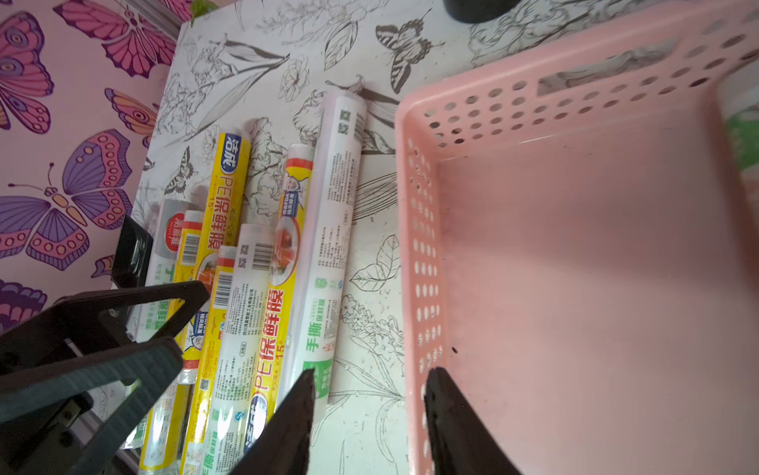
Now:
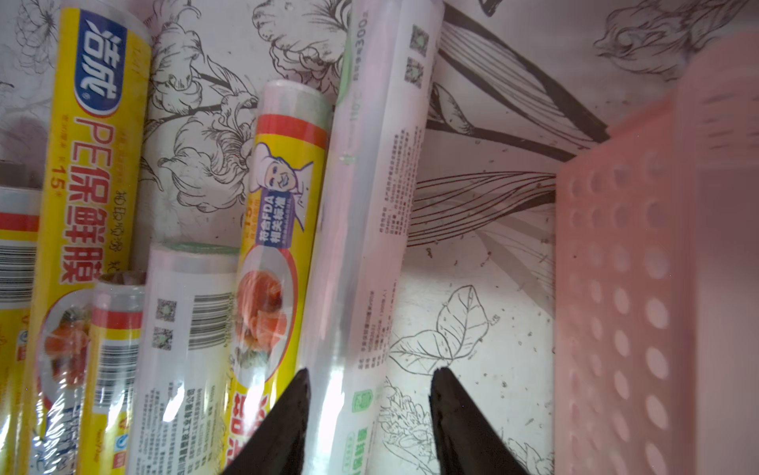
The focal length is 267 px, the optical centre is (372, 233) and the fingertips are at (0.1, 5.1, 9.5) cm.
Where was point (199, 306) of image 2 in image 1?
[258, 248]
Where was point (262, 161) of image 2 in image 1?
[285, 179]
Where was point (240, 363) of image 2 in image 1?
[272, 274]
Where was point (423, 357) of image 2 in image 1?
[370, 280]
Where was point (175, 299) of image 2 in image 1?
[248, 244]
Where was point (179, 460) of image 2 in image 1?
[244, 325]
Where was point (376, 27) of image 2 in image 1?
[326, 114]
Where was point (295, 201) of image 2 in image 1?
[299, 195]
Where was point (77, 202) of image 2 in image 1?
[216, 212]
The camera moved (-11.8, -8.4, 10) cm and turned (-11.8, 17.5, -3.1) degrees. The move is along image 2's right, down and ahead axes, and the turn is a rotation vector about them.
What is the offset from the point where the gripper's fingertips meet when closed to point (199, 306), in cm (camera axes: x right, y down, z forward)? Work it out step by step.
In image 1: (258, 248)
Lens distortion: small
With the camera's turn undone = (258, 248) rotated by (11.8, -17.5, 3.1) degrees = (141, 179)
Parallax in y = 179 - 306 = -127 px
Pixels from centre = 179 - 233 = -54 px
Depth = (focal length * move down - pixels from centre * move ahead) / parallax = (267 * (-8.4) - (-54) * 10) / (-127) = (-2242.8 - (-540)) / (-127) = -1702.8 / (-127) = 13.4 cm
Right of the camera ~ -8.7 cm
Down from the camera ~ 3.5 cm
From the fingertips = (right, down, depth) - fingertips = (-8.7, 3.5, 13.4) - (0.1, 5.1, 9.5) = (-8.8, -1.6, 3.9) cm
Is that point where the fingertips would close? no
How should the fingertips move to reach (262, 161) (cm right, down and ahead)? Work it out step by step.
In image 1: (285, 179)
Lens distortion: small
With the camera's turn undone = (285, 179) rotated by (11.8, -17.5, 3.1) degrees = (175, 94)
Parallax in x = 175 - 262 = -87 px
Pixels from centre = 175 - 372 = -197 px
Depth = (focal length * move right - pixels from centre * move ahead) / parallax = (267 * (-11.8) - (-197) * 10) / (-87) = (-3150.6 - (-1970)) / (-87) = -1180.6 / (-87) = 13.6 cm
Right of the camera ~ -5.6 cm
Down from the camera ~ -3.4 cm
From the fingertips = (right, down, depth) - fingertips = (-5.6, -3.4, 13.6) - (0.1, 5.1, 9.5) = (-5.7, -8.5, 4.1) cm
Is that point where the fingertips would close? no
